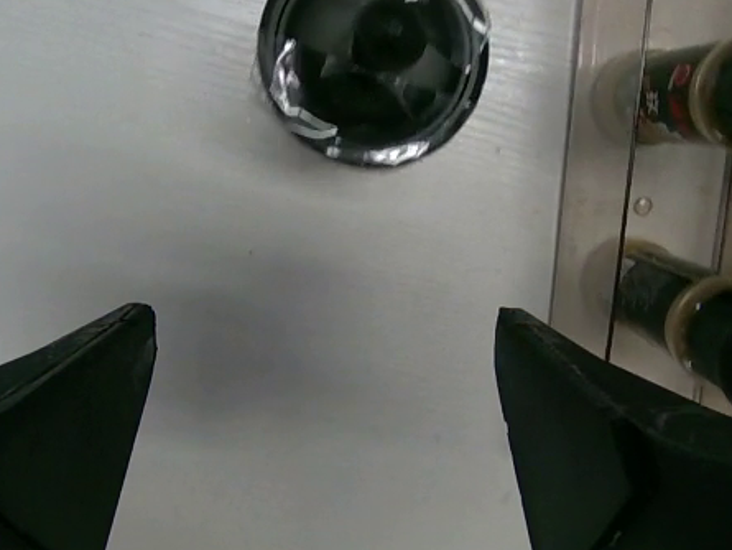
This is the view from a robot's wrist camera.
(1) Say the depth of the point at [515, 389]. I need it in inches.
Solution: 5.2 in
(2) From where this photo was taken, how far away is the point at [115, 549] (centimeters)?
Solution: 31.1 cm
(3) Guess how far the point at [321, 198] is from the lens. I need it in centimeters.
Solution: 28.3 cm
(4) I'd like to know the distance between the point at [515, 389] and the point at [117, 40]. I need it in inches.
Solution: 8.7 in
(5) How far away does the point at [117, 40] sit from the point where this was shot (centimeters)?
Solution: 26.1 cm
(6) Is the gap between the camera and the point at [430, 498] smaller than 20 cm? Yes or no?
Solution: No
